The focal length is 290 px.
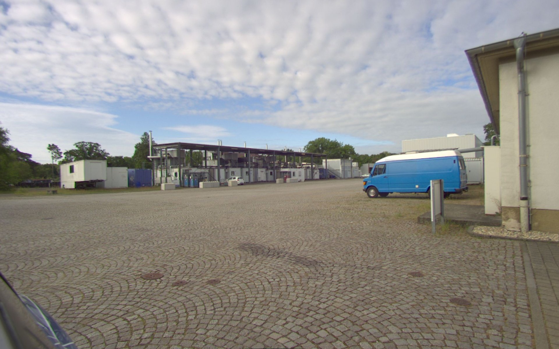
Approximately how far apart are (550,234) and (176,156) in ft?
153

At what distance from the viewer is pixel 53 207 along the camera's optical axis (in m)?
19.9

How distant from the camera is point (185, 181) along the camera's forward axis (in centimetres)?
4515

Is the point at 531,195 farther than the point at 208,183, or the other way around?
the point at 208,183

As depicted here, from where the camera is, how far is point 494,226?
7.26 m

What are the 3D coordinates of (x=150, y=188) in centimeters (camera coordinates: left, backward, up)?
(1880, -4370, -224)

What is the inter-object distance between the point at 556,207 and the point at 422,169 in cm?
909

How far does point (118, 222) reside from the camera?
11675mm

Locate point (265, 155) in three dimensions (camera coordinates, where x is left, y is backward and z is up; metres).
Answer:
(2.33, -73.87, 4.55)

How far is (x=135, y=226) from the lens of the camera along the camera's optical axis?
1022cm

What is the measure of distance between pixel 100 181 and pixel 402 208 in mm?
35638

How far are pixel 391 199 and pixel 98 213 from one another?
53.2 ft

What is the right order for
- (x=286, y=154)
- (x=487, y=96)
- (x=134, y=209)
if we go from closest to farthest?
(x=487, y=96) → (x=134, y=209) → (x=286, y=154)

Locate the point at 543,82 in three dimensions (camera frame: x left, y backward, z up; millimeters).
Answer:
(-5888, -6381, 1945)

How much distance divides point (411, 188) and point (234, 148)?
41.8 meters

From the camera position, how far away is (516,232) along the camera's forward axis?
21.0ft

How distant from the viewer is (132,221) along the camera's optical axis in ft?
39.0

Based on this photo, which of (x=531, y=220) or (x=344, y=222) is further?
(x=344, y=222)

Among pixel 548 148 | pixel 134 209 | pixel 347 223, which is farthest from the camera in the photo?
pixel 134 209

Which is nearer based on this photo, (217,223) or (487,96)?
(217,223)

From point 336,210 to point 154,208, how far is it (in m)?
10.7

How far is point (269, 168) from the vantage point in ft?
216

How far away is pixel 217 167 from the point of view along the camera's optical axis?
59.1 meters
